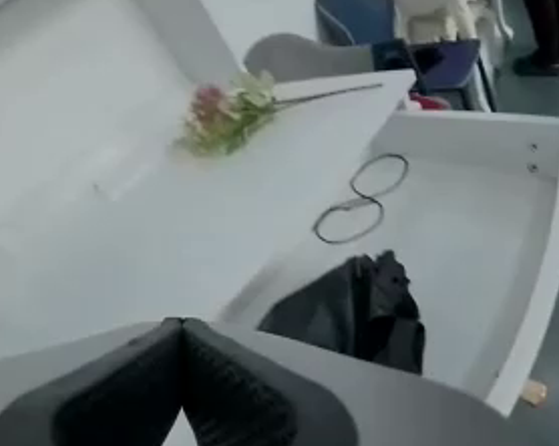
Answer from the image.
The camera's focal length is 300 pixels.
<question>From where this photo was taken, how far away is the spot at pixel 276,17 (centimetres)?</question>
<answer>94.5 centimetres</answer>
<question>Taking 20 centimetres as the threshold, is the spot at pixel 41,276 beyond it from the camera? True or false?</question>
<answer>true</answer>
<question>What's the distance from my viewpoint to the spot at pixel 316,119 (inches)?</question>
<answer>17.6 inches</answer>
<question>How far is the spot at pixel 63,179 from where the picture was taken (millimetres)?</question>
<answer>620 millimetres</answer>
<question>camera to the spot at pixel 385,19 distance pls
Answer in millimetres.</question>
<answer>1159 millimetres</answer>
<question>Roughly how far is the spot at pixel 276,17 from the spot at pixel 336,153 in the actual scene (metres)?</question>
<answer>0.857 metres</answer>
